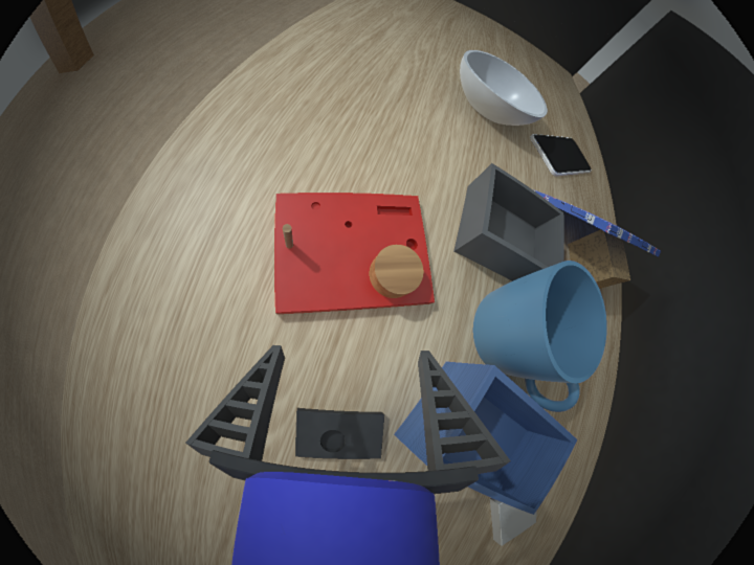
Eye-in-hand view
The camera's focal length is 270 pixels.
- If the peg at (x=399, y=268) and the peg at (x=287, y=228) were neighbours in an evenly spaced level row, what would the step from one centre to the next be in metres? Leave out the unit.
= 0.084
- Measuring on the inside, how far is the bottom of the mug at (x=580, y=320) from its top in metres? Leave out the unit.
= 0.081
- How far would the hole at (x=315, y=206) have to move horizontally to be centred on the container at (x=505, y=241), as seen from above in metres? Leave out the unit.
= 0.190
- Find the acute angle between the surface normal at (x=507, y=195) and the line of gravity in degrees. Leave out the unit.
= 90
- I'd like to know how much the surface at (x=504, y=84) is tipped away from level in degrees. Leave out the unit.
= 59
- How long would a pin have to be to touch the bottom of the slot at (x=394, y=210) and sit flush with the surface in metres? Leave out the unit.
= 0.006
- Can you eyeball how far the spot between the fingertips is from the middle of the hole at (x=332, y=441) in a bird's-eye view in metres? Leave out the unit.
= 0.070
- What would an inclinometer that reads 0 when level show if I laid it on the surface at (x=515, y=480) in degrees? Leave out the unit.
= 90
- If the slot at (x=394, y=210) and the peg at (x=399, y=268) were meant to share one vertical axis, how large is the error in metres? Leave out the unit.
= 0.058
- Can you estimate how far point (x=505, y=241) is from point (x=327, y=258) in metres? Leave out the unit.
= 0.146
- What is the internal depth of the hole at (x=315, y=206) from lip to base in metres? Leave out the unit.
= 0.003
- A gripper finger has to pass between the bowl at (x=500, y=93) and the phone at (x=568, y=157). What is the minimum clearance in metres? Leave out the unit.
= 0.027
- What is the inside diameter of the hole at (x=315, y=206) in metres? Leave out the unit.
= 0.008
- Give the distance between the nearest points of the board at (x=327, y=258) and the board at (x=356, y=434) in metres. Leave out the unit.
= 0.073
